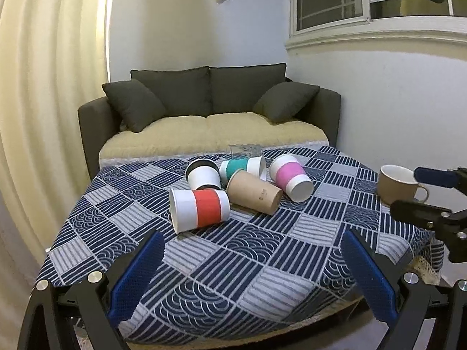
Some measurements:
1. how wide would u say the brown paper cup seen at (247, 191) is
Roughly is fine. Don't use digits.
two inches
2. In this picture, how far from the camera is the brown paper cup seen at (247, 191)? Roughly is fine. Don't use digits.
fifteen inches
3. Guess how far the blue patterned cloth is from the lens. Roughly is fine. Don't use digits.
eleven inches
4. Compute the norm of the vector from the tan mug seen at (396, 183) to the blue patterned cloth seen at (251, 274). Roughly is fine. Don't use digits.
thirteen inches
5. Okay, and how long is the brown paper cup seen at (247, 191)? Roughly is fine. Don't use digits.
four inches
